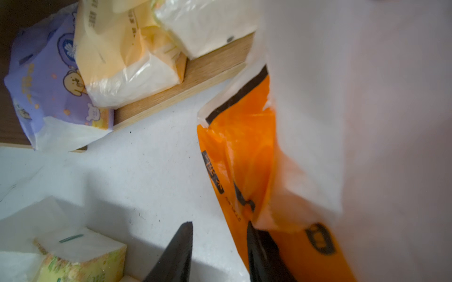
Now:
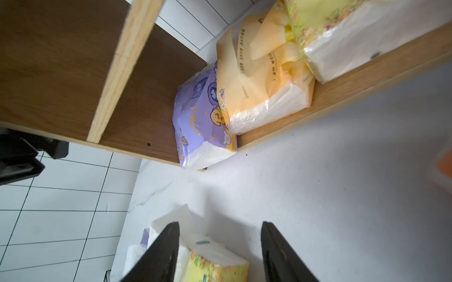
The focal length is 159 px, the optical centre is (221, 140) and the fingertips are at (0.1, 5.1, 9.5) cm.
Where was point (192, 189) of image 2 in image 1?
[68, 175]
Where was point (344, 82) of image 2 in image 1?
[209, 61]
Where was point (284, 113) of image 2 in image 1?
[154, 88]
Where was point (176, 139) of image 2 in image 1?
[16, 111]
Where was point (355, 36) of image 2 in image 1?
[202, 11]
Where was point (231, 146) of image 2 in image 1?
[101, 123]
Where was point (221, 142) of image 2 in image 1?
[82, 117]
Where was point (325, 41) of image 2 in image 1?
[173, 8]
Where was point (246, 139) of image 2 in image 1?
[124, 114]
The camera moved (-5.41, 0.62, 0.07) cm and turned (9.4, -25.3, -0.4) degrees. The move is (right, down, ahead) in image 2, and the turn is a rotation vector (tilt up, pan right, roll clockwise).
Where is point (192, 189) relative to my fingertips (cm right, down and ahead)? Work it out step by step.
Same point in image 1: (68, 175)
Lens distortion: small
Without the rotation = (68, 175) rotated by (-9.4, 25.3, 0.4) degrees = (164, 191)
Disparity in x = 164 − 192 = -28 px
Pixels from centre = 164 − 221 = -57 px
Depth = (focal length × move right − pixels from centre × move ahead) / disparity = (159 × (-5.41) − (-57) × 0.07) / (-28) = (-860.19 − (-3.99)) / (-28) = -856.2 / (-28) = 30.6 cm
Right of the camera ≈ -5.6 cm
Down from the camera ≈ 8.8 cm
From the fingertips = (right, down, depth) − fingertips = (-5.6, 8.8, 30.6) − (0.1, 5.1, 9.5) = (-5.7, 3.7, 21.1) cm
Between the fingers? no
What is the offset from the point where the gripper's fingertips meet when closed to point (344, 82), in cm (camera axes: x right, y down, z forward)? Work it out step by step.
Same point in image 1: (209, 61)
Lens distortion: small
Without the rotation = (209, 61) rotated by (-9.4, 25.3, 0.4) degrees = (281, 88)
Disparity in x = 281 − 344 = -63 px
Pixels from centre = 281 − 221 = 60 px
Depth = (focal length × move right − pixels from centre × move ahead) / disparity = (159 × (-5.41) − 60 × 0.07) / (-63) = (-860.19 − 4.2) / (-63) = -864.39 / (-63) = 13.7 cm
Right of the camera ≈ 10.7 cm
Down from the camera ≈ -4.7 cm
From the fingertips = (right, down, depth) − fingertips = (10.7, -4.7, 13.7) − (0.1, 5.1, 9.5) = (10.6, -9.8, 4.2) cm
Between the fingers? no
